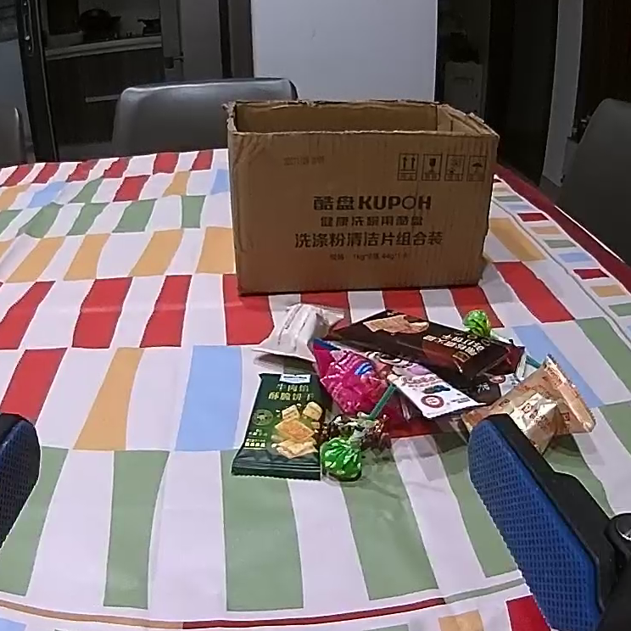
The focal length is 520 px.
If you set the cardboard box at [327, 181] next to the green cracker pack at [290, 403] on a table, which would be smaller? -> green cracker pack
To land on the green cracker pack at [290, 403], should the cardboard box at [327, 181] move up or down on screen? -> down
